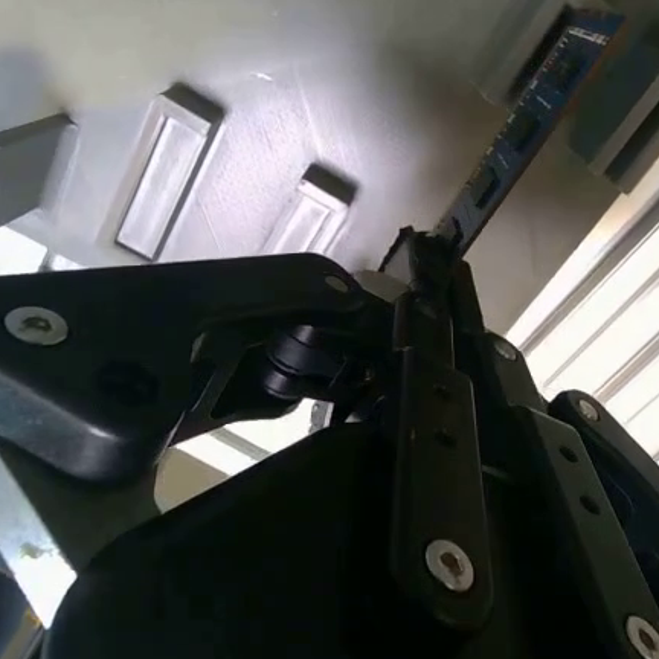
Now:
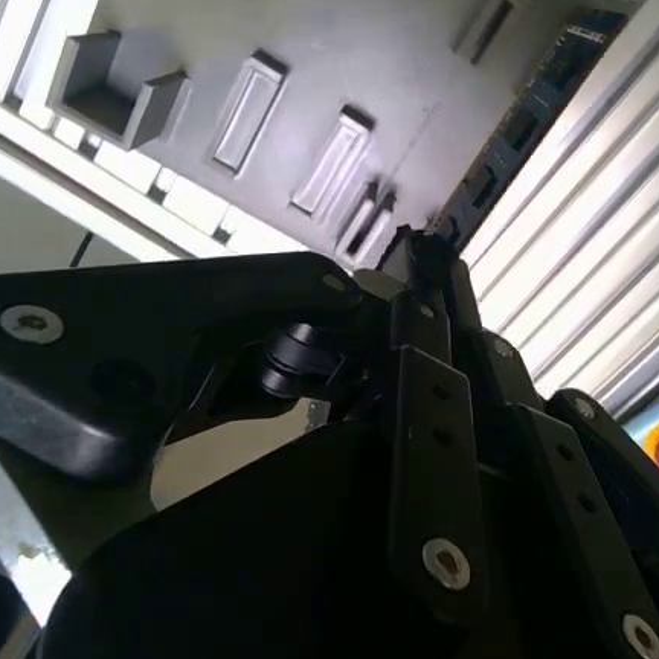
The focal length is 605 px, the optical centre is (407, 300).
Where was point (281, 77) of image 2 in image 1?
[210, 125]
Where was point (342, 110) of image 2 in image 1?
[306, 174]
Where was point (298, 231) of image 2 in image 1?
hidden
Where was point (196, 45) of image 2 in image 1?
[80, 75]
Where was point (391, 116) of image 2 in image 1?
[381, 181]
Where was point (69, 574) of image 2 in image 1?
on the gripper
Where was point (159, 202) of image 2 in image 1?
hidden
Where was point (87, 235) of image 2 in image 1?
out of view
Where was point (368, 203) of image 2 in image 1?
hidden
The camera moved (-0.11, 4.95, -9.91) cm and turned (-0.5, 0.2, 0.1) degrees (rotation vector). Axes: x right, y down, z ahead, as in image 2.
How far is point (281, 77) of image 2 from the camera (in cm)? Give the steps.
Same point in image 1: (210, 125)
Lens distortion: small
Without the rotation = (210, 125) rotated by (0.5, -0.2, -0.1) degrees = (207, 119)
Disparity in x = 207 - 281 = -74 px
Pixels from centre = 207 - 407 = -200 px
Depth = (focal length · move right - pixels from centre · move ahead) / disparity = (605 · (-0.11) - (-200) · (-9.91)) / (-74) = (-66.55 - 1982) / (-74) = -2048.55 / (-74) = 27.7 cm
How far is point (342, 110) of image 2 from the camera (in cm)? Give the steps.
Same point in image 1: (306, 174)
Lens distortion: small
Without the rotation = (306, 174) rotated by (0.5, -0.2, -0.1) degrees = (303, 169)
Disparity in y = 169 - 110 = 59 px
Pixels from centre = 169 - 300 = -131 px
Depth = (focal length · move down - pixels from centre · move ahead) / disparity = (605 · 4.95 - (-131) · (-9.91)) / 59 = (2994.75 - 1298.21) / 59 = 1696.54 / 59 = 28.8 cm
